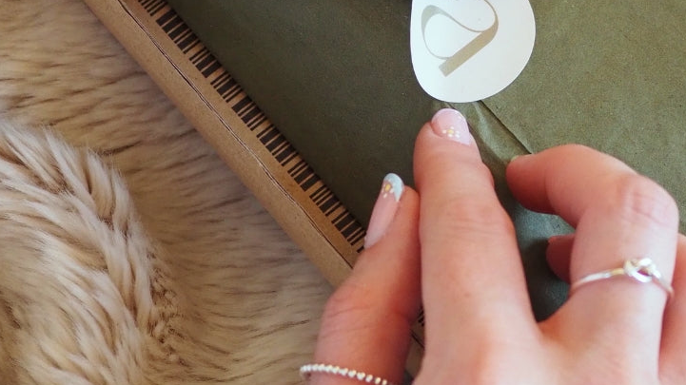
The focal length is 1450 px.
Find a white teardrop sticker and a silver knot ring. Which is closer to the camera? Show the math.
White teardrop sticker: pixel (470, 36), depth ≈ 33.1 cm
Silver knot ring: pixel (631, 272), depth ≈ 27.0 cm
Compare the depths: 27.0 < 33.1
Closer to the camera: silver knot ring
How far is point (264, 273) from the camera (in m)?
0.371
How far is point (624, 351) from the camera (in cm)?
26.5
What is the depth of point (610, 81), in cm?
33.2
